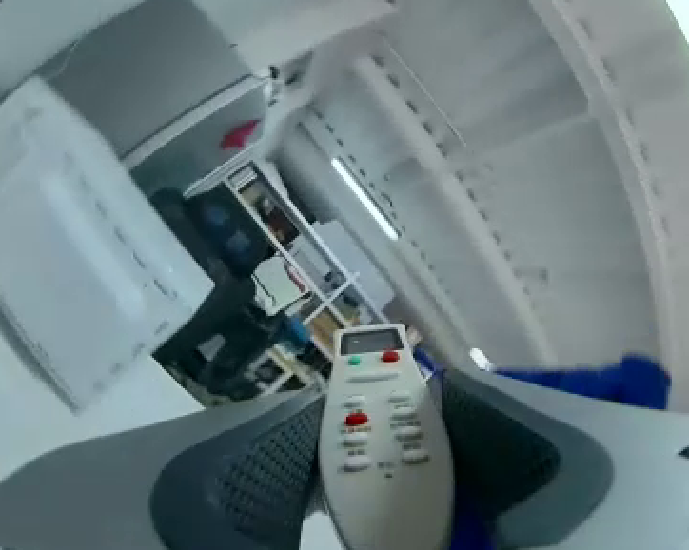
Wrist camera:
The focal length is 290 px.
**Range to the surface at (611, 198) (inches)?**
About 53.9 in.

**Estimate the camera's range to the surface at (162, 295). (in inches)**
Estimated at 14.3 in.

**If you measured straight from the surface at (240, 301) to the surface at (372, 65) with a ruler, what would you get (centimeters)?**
Roughly 215.1 cm.

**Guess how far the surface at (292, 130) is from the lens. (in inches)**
I'd say 140.6 in.

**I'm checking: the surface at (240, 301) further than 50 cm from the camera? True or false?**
True

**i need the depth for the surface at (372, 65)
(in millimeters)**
Close to 2015 mm.

